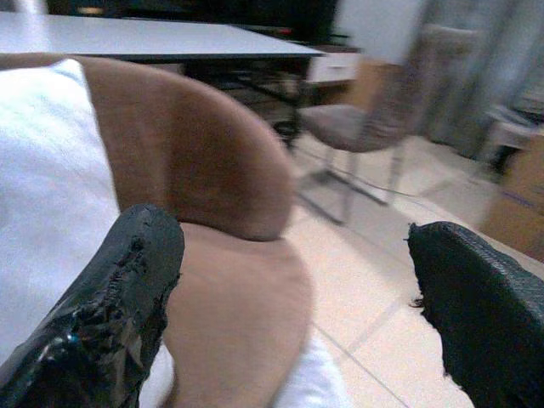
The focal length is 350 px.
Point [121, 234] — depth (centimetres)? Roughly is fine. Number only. 8
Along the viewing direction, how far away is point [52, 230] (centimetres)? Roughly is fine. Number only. 29
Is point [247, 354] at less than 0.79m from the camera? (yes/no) yes
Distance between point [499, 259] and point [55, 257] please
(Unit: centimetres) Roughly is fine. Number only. 31
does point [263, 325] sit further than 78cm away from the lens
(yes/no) no
